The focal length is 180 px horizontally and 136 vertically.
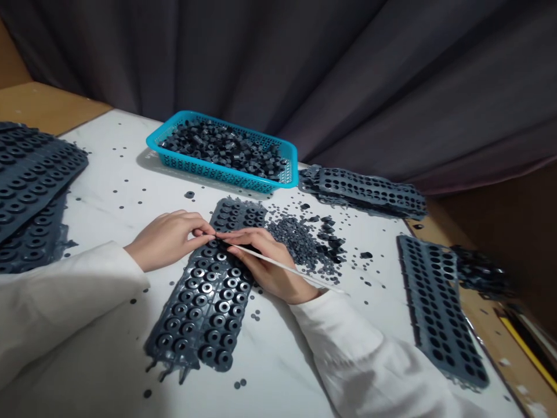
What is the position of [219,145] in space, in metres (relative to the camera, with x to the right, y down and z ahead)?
(-0.113, -0.165, 0.336)

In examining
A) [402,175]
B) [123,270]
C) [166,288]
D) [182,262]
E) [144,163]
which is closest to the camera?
[123,270]

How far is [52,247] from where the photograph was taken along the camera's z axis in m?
0.14

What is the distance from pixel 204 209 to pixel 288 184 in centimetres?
16.5

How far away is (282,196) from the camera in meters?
0.41

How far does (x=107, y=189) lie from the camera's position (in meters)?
0.22

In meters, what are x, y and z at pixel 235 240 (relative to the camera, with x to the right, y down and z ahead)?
(-0.054, 0.053, 0.228)

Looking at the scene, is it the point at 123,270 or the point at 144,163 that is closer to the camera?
the point at 123,270

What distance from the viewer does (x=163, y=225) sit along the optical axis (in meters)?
0.19

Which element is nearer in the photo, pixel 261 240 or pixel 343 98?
pixel 261 240

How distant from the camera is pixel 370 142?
0.50 metres

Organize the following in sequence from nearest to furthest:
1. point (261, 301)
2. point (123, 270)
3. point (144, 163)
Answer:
point (123, 270) → point (261, 301) → point (144, 163)

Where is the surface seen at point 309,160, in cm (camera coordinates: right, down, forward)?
(7.7, -17.3, 53.4)

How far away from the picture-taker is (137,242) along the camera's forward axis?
0.17 meters

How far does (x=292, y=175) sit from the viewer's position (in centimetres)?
36.8

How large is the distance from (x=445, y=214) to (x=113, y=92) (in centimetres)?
95.6

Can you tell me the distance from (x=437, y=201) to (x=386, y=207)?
0.28 m

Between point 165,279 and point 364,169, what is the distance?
0.57 meters

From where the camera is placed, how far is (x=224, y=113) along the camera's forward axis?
0.39 meters

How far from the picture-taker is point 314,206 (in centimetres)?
43.3

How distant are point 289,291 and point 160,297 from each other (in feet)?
0.50

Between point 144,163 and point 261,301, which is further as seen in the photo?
point 144,163

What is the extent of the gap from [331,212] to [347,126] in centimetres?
24.8
